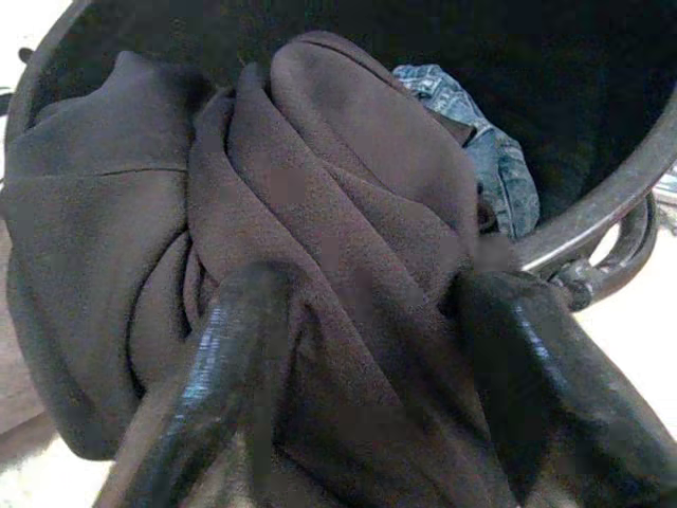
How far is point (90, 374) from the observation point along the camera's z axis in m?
0.116

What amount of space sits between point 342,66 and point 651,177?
0.103 metres

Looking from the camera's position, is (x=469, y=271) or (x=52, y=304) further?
(x=52, y=304)

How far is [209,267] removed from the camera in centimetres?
11.2

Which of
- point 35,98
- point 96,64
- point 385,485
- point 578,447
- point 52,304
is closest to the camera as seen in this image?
point 578,447

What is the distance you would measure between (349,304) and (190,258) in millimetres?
47

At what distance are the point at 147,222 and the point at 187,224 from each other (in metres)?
0.011

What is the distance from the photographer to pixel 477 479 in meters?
0.093

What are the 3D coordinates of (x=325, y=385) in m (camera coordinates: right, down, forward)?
(-0.004, 0.031, 0.099)

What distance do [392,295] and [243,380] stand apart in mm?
48

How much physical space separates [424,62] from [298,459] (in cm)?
32.2

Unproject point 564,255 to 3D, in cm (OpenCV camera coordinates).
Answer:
(6.3, 0.1, 12.1)

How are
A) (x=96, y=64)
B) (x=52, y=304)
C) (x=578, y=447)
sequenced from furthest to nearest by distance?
(x=96, y=64)
(x=52, y=304)
(x=578, y=447)

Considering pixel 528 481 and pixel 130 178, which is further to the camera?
pixel 130 178

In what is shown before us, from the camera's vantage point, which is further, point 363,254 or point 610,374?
point 363,254

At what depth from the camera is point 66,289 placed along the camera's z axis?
0.395 feet

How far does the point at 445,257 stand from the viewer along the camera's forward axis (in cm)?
10.5

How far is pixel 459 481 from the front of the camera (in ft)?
0.308

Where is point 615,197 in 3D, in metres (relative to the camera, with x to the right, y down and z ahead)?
(0.082, -0.016, 0.128)

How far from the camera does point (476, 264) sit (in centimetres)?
10.5

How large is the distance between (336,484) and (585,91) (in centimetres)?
24.8

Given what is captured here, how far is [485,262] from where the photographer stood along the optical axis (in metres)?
0.107

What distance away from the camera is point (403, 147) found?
0.128m
